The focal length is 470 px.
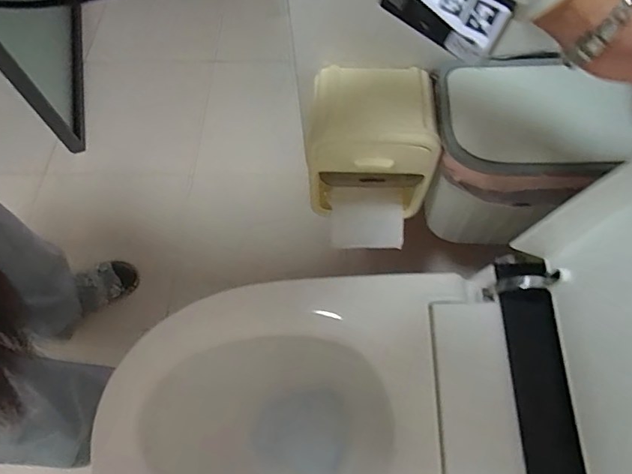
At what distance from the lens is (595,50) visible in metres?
0.256

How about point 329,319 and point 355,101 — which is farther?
point 329,319

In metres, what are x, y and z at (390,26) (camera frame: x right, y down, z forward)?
(0.077, -0.218, 0.477)

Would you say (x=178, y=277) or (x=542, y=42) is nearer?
(x=542, y=42)

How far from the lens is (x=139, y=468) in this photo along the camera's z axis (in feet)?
1.811

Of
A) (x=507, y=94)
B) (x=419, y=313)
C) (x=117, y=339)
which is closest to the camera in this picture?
(x=507, y=94)

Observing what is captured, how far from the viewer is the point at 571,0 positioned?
0.815 feet

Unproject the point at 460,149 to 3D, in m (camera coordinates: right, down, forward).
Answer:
(0.167, -0.101, 0.539)

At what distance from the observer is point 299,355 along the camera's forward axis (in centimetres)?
78.8

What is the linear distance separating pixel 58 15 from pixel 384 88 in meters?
1.157

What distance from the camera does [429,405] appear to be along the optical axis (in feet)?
1.854

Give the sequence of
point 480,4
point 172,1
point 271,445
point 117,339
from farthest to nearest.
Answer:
point 172,1 > point 117,339 > point 271,445 > point 480,4

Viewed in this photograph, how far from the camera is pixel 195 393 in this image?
2.531ft

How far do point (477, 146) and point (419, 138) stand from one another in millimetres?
66

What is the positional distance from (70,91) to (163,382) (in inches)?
37.06

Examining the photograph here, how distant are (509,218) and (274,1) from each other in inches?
42.04

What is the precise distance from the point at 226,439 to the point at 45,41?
3.740ft

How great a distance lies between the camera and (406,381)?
1.906ft

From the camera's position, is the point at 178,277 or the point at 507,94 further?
the point at 178,277

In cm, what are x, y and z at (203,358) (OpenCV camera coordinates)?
(-18.6, 20.1, 78.9)

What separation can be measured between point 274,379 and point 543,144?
53.6cm

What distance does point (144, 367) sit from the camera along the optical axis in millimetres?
592

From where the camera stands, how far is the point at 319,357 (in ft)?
2.560
